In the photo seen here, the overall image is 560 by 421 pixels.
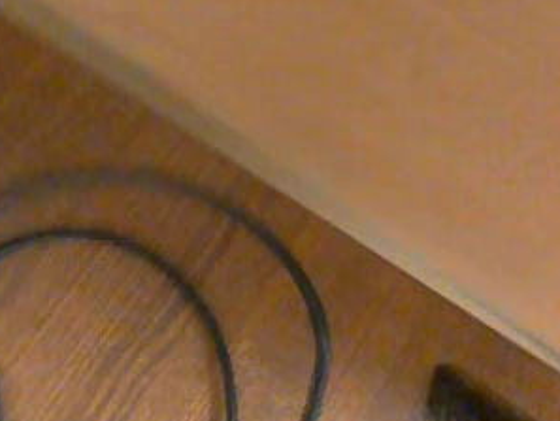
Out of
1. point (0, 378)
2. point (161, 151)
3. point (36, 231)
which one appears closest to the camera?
point (0, 378)

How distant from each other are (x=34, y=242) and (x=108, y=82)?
0.10 meters

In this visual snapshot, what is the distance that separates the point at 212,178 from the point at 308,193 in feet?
0.18

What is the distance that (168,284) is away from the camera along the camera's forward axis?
0.33m

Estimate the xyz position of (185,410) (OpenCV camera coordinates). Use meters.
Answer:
(-0.049, 0.102, 0.314)

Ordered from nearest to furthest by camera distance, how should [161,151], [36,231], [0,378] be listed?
[0,378] < [36,231] < [161,151]

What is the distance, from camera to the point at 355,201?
319mm

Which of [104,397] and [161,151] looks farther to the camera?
[161,151]

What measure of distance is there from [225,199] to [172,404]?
113 mm

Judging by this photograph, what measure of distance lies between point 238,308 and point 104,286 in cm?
7.3

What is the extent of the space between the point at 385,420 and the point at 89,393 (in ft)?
0.50

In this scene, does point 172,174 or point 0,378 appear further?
point 172,174

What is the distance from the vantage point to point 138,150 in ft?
1.14

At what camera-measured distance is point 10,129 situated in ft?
1.11

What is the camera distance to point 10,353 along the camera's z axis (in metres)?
0.31

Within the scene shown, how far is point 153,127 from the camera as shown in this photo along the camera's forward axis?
1.151ft

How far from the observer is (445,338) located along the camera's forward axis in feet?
1.12

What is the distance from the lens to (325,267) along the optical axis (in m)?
0.34

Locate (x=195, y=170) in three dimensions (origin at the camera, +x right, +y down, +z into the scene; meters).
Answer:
(-0.049, -0.023, 0.348)

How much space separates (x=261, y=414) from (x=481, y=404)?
25.2 centimetres

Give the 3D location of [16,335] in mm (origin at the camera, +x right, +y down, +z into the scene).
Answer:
(-139, 66, 312)

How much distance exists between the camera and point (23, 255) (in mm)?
323
